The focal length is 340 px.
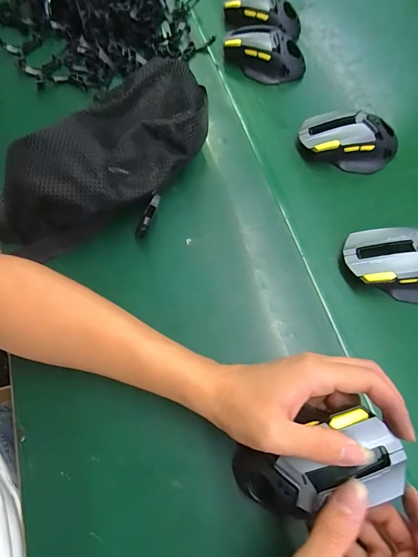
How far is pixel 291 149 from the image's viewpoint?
41.9 cm

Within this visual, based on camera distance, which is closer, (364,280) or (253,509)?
(253,509)

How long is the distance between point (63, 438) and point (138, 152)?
0.275m

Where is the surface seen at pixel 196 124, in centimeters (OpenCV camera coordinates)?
(-1.4, -16.3, 36.1)

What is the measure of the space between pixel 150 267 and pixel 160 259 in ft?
0.043

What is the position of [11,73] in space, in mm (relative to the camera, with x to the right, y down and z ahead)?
(-285, -296, 491)

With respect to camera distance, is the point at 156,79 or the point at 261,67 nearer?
the point at 156,79

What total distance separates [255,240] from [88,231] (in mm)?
175

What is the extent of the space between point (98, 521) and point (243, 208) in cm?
31.4

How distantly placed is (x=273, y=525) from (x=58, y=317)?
233 mm

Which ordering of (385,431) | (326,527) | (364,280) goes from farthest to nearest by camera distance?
(364,280) > (385,431) > (326,527)

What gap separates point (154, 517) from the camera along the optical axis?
27.1 cm

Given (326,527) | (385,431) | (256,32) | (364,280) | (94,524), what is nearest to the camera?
(326,527)

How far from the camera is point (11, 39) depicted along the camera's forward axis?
18.82 inches

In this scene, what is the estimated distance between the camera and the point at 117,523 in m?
0.269

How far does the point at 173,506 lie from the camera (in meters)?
0.273

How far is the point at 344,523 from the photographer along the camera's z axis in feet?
0.673

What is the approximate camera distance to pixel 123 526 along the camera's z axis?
0.880 ft

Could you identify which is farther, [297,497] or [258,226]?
[258,226]

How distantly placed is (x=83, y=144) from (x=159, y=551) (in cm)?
34.6

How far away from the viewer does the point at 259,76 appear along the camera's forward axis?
45.8 centimetres

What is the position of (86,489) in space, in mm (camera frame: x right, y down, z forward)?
(-100, 173, 278)

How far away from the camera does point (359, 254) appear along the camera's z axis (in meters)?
0.340
